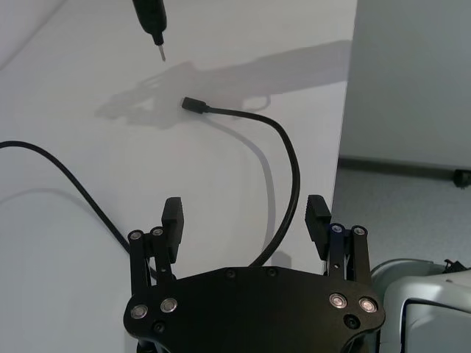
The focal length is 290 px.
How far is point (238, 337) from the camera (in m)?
0.09
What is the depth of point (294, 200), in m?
0.25
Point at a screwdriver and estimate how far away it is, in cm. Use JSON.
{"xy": [151, 23], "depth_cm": 27.3}
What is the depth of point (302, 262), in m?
0.22
